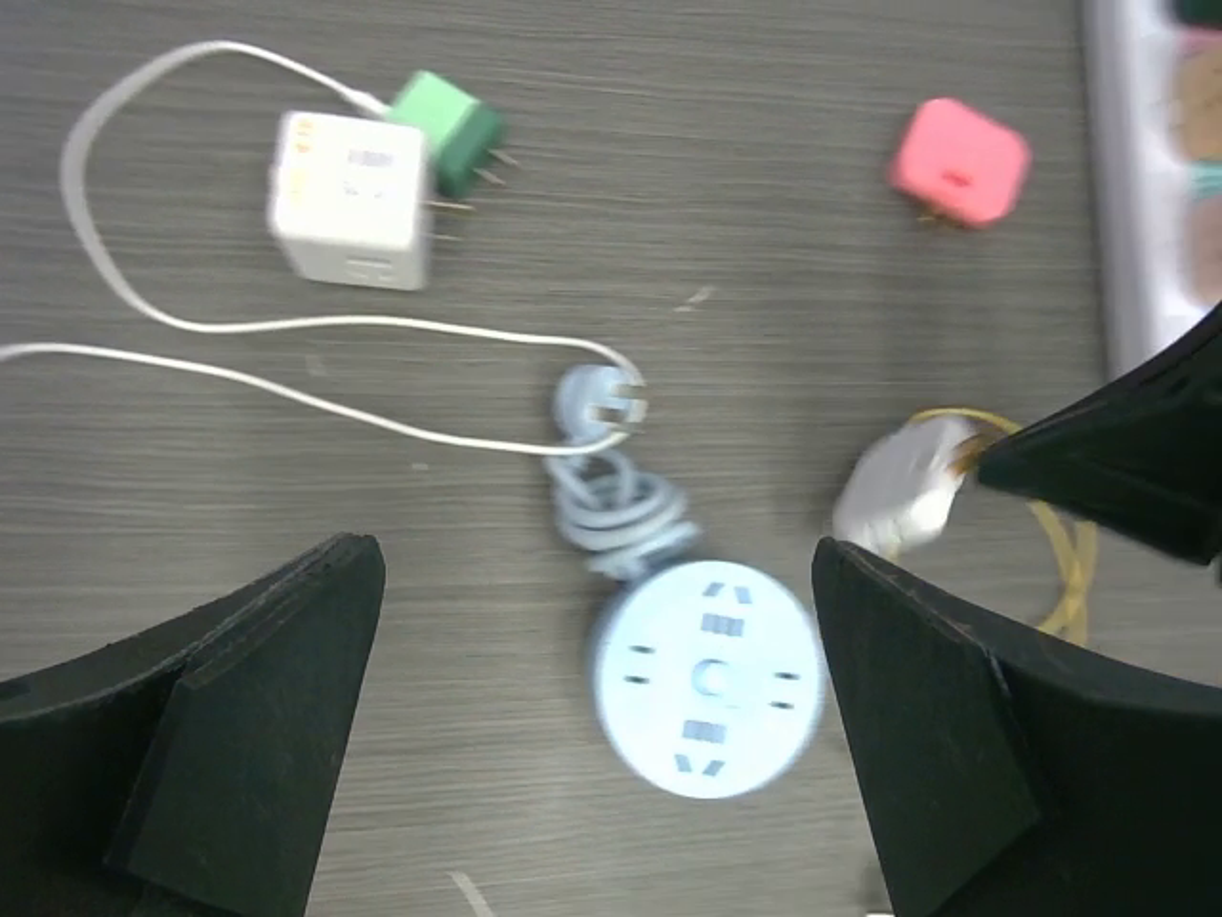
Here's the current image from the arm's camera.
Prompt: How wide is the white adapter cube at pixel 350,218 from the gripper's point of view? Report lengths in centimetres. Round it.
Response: 6

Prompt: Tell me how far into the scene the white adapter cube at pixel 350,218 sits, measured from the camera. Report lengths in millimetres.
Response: 300

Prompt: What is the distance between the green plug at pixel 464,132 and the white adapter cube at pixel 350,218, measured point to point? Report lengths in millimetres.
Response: 80

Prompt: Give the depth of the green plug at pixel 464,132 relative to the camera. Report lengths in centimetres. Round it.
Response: 35

